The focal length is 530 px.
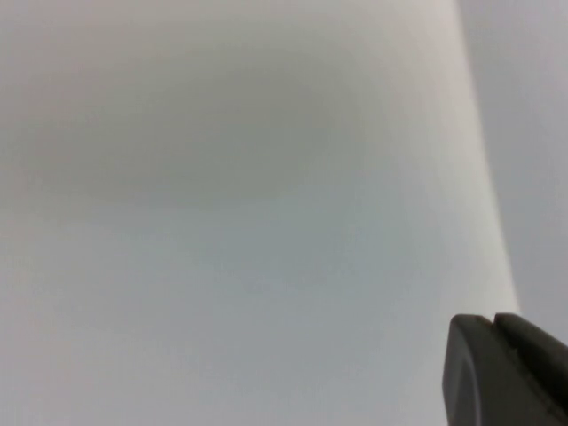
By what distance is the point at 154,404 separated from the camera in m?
0.194

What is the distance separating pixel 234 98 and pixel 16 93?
0.279 feet

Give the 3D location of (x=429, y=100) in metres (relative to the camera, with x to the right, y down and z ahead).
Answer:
(0.069, -0.055, 0.249)

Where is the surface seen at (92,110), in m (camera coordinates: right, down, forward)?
(-0.075, -0.044, 0.214)

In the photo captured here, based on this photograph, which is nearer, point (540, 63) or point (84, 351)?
point (84, 351)

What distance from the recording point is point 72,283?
0.199 metres

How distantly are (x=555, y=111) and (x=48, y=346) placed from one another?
248mm

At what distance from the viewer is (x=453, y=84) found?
254 millimetres

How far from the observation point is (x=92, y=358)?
0.638ft

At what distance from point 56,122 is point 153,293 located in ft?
0.254

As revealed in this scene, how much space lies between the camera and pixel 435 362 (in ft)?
0.715

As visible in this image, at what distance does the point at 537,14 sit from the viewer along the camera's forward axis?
272 millimetres

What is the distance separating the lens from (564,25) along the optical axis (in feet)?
0.900

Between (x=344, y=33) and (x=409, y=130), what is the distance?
0.053 metres

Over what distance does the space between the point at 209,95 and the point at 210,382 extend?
0.379 ft

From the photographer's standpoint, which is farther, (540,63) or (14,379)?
(540,63)

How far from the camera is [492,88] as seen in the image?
0.258 metres

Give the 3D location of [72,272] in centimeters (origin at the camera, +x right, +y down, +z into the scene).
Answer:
(-7.7, 2.0, 20.0)

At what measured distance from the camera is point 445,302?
0.223 meters
